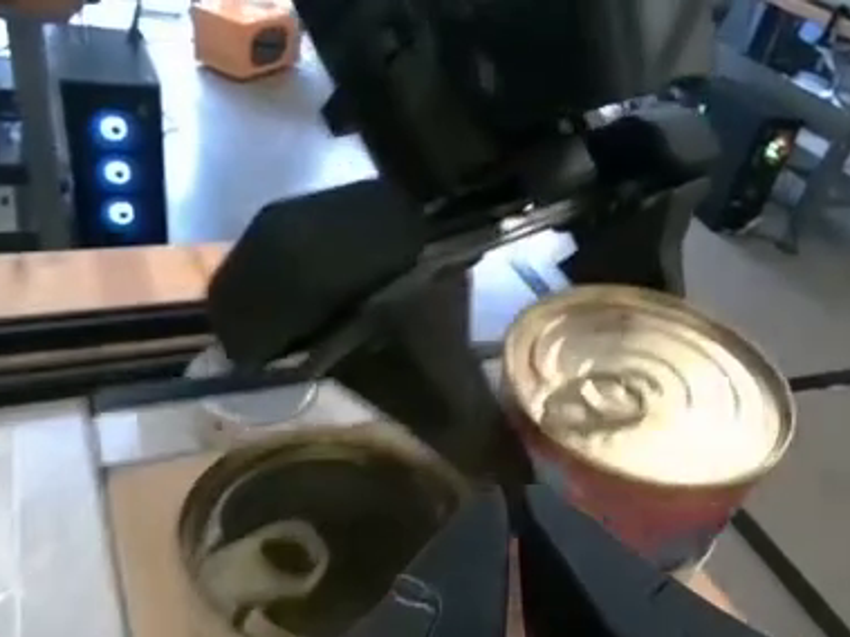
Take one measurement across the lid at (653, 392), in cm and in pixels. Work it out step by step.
Actual span ≈ 8.4 cm
Opposite edges: (523, 314), (771, 463)
Span in pixels = √((771 - 523)² + (463 - 314)²) = 289 px
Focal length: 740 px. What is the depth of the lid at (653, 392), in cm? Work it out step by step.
Depth = focal length × actual span / span in pixels = 740 × 8.4 / 289 = 21.5 cm
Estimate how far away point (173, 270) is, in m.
0.619
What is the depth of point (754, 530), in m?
1.775
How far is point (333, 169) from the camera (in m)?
2.985
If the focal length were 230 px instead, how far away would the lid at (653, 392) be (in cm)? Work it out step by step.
Depth = focal length × actual span / span in pixels = 230 × 8.4 / 289 = 6.7 cm
